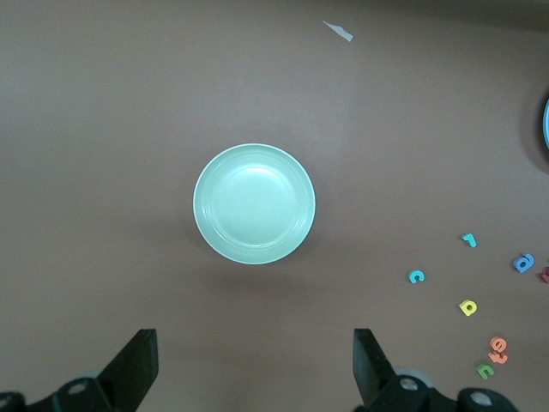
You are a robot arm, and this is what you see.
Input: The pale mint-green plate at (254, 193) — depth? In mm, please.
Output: 557
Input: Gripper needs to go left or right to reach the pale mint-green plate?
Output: left
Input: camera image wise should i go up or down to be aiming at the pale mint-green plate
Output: up
